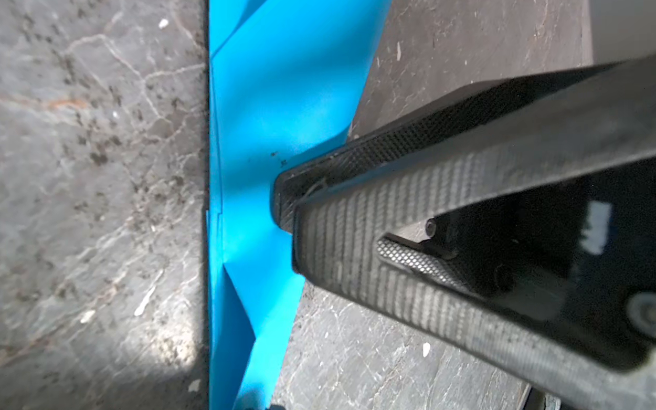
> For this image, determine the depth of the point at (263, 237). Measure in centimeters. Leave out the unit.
9.9
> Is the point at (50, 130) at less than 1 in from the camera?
no
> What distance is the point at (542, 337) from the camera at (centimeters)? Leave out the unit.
7.1
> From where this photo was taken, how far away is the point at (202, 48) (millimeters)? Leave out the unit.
87
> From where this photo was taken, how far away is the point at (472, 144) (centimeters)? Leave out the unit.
6.5
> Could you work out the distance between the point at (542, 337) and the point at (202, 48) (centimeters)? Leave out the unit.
9.3
